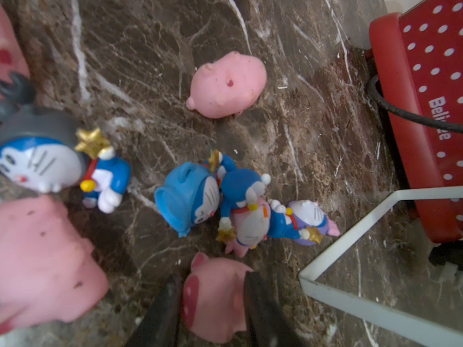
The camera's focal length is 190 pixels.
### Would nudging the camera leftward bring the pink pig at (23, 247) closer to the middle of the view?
yes

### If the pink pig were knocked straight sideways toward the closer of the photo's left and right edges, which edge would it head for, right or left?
left

